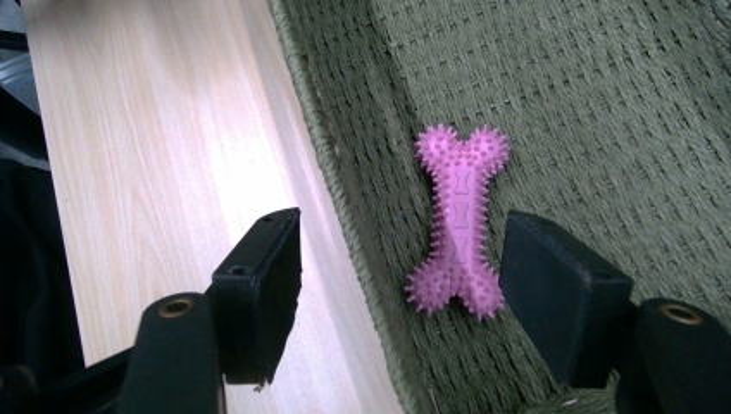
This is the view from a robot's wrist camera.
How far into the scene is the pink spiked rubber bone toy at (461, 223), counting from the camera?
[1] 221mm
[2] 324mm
1
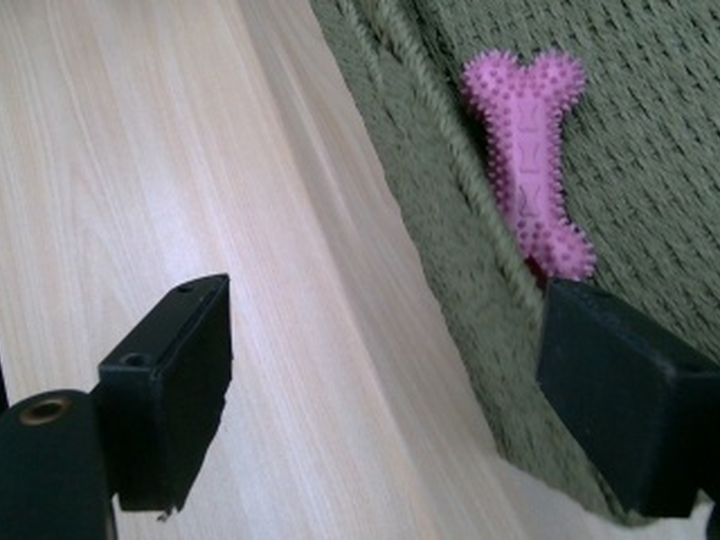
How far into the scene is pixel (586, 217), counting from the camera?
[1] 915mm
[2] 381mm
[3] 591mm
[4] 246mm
4
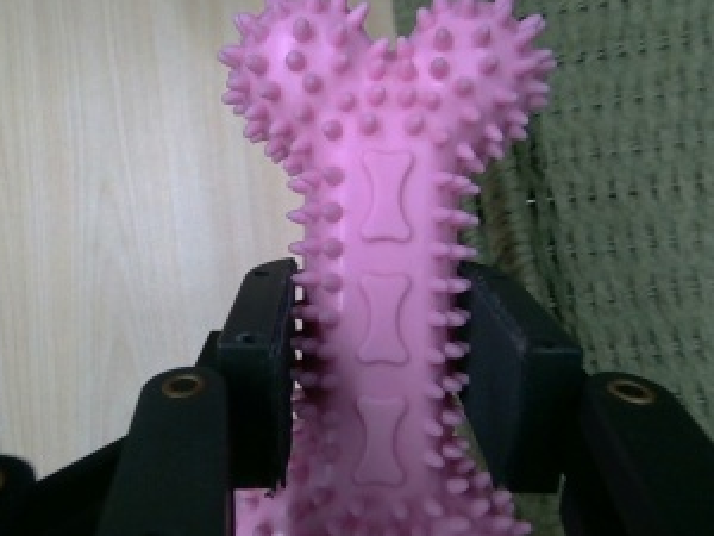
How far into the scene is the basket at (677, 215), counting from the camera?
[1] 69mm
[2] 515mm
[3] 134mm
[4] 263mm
4
